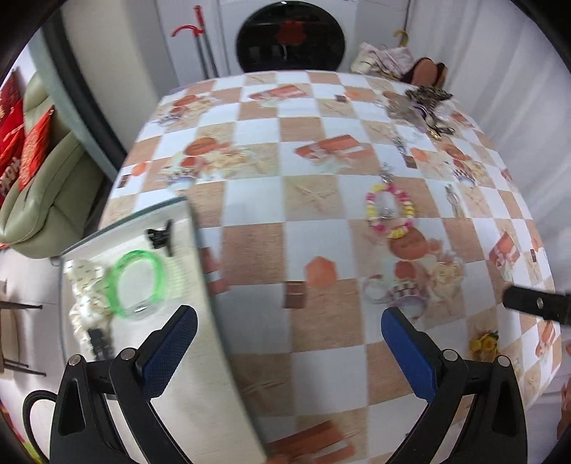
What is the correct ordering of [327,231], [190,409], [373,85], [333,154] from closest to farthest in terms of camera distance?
1. [190,409]
2. [327,231]
3. [333,154]
4. [373,85]

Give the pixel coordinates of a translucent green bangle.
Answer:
(141,282)

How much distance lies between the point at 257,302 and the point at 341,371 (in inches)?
3.87

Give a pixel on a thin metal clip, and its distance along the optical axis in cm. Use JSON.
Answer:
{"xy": [453, 200], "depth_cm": 24.2}

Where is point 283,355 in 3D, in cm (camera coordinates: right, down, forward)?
(-0.4, 9.6, 17.3)

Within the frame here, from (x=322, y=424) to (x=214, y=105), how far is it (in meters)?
0.476

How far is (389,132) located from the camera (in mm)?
295

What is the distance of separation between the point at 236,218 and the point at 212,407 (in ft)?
0.627

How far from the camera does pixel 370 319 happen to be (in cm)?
18.4

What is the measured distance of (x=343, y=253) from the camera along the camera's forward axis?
21.2cm

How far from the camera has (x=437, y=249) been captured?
0.697 feet

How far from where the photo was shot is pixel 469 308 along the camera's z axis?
181 millimetres

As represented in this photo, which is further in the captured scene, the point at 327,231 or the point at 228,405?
the point at 327,231

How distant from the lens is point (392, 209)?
9.18 inches

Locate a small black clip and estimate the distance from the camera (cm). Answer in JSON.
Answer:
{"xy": [162, 234], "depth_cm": 20.1}

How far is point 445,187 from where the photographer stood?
251mm

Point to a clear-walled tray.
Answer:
(195,228)

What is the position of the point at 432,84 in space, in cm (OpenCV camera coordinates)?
(55.4, -61.2, 53.6)

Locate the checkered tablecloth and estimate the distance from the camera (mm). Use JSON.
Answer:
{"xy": [321, 200], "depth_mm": 237}

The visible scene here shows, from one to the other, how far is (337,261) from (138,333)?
0.702 feet

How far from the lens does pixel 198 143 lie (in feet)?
0.926

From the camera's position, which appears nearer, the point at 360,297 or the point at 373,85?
the point at 360,297
